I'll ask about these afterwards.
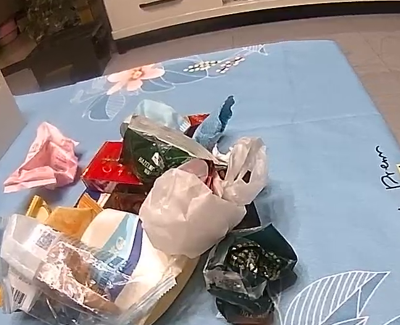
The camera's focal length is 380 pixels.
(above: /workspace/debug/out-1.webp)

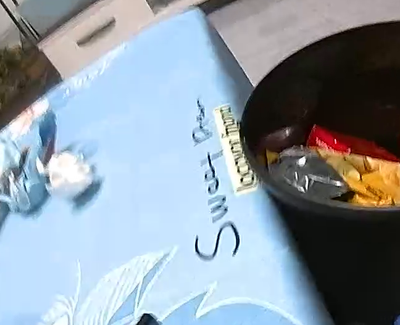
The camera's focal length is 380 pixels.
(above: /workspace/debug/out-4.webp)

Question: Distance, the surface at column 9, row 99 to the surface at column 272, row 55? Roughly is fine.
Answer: 1611 millimetres

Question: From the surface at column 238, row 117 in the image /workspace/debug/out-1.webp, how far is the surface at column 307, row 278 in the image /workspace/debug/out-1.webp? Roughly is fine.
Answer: 254 millimetres

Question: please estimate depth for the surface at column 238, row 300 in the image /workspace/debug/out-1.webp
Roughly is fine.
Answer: 247 millimetres

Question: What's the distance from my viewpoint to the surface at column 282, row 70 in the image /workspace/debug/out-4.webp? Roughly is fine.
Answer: 314 millimetres

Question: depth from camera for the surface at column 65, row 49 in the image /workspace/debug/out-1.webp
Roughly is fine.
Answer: 1794 millimetres

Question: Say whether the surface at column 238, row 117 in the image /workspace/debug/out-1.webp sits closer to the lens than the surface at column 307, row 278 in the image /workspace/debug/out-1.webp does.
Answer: no

